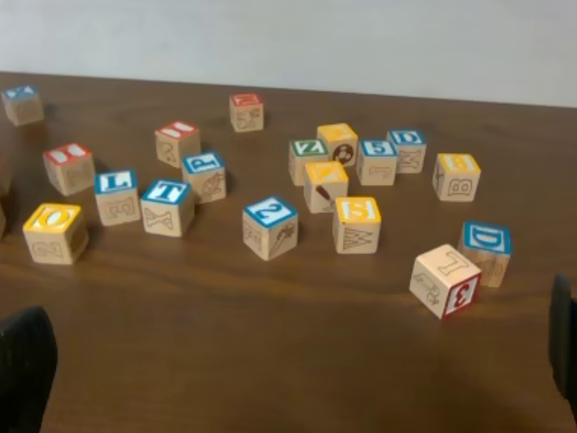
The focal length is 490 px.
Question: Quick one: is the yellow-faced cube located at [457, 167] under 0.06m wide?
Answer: yes

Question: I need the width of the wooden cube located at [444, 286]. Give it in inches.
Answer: 1.8

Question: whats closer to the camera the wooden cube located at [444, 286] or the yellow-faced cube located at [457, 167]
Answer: wooden cube

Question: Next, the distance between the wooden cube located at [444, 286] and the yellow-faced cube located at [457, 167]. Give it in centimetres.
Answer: 13.6

